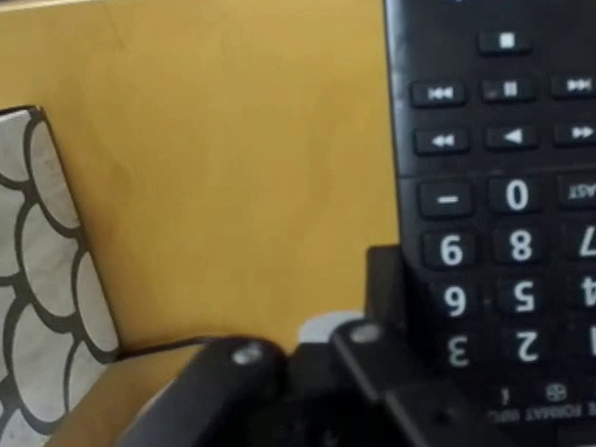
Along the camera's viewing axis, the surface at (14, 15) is 304 mm out.
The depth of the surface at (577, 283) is 150 mm.
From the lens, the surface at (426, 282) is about 154 mm away.
